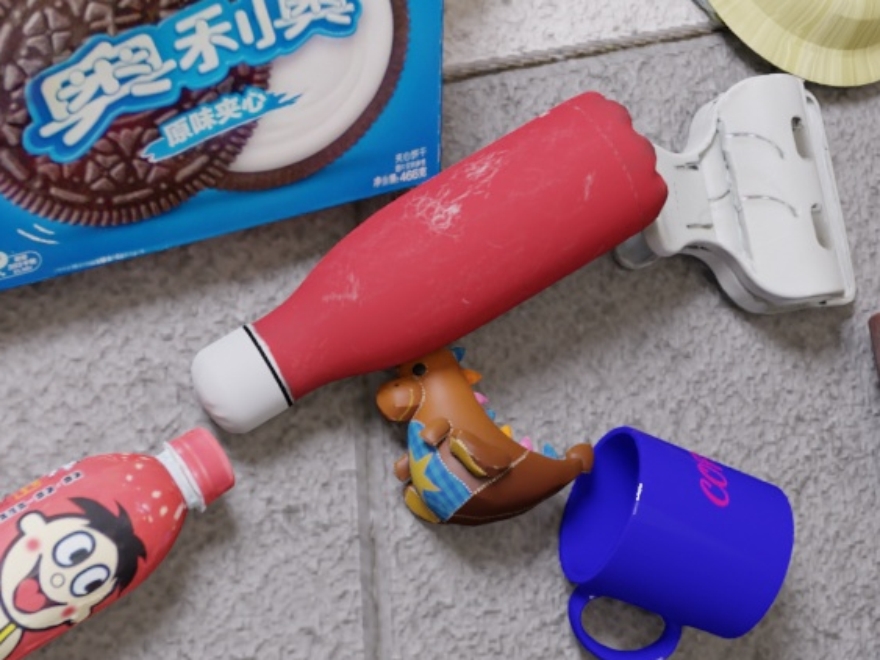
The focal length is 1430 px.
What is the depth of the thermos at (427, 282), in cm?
67.6
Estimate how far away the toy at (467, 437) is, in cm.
69.2
